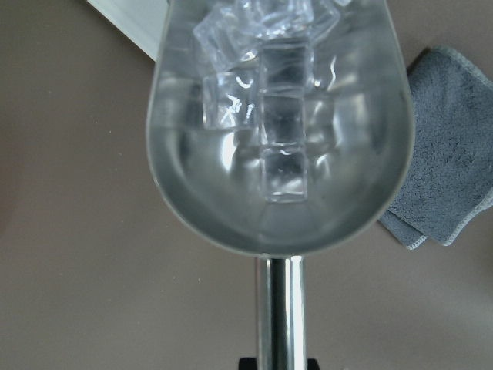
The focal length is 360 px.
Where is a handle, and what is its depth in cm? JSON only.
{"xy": [280, 277], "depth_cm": 8.5}
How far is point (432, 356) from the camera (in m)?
0.36
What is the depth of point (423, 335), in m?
0.35
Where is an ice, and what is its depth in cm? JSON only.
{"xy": [285, 175], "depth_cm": 9.4}
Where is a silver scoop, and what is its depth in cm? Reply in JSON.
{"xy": [271, 200], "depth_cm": 9.5}
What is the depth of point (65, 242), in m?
0.33
